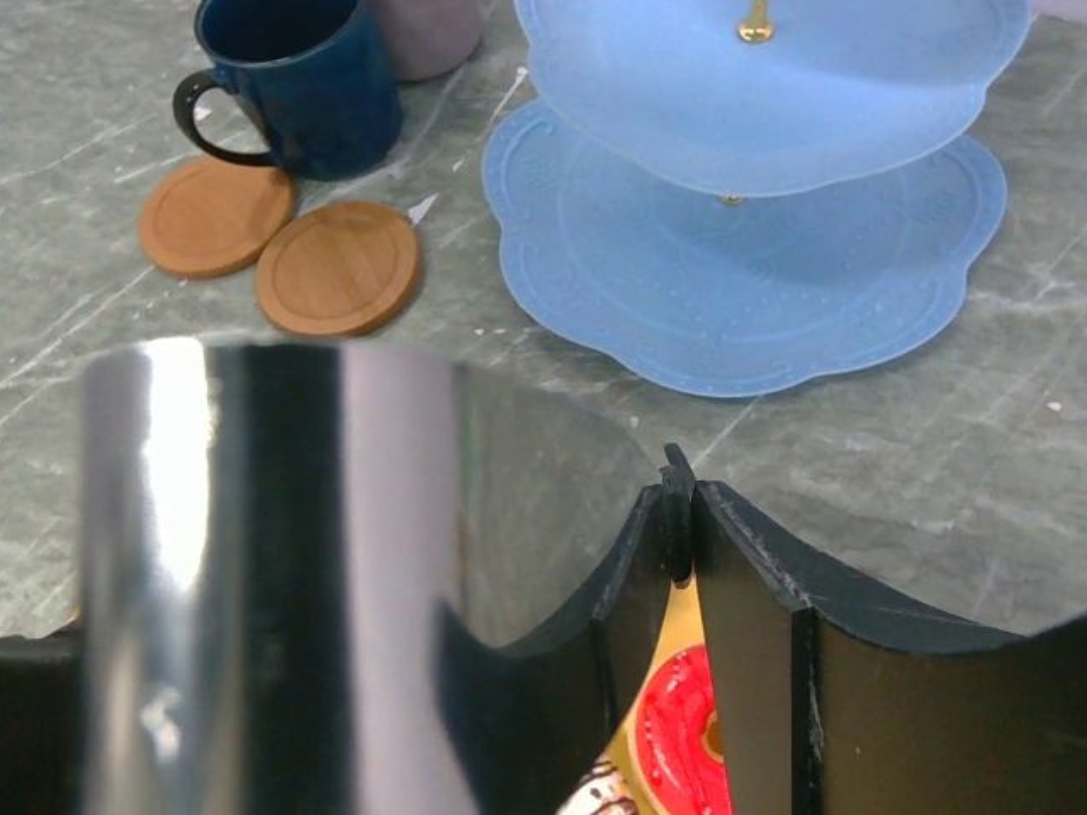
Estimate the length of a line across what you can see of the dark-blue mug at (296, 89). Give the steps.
Physical span ≈ 11.2 cm
Edge pixels: (177, 89), (396, 89)
Span in pixels = 396 − 177 = 219 px
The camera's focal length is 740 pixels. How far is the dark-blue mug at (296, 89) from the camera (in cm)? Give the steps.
Distance from the camera = focal length × physical span / span in pixels = 740 × 11.2 / 219 = 37.8 cm
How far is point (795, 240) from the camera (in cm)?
38.2
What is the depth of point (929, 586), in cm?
30.2
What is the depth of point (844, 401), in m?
0.343
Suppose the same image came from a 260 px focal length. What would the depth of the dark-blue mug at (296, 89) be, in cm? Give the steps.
Distance from the camera = focal length × physical span / span in pixels = 260 × 11.2 / 219 = 13.3 cm
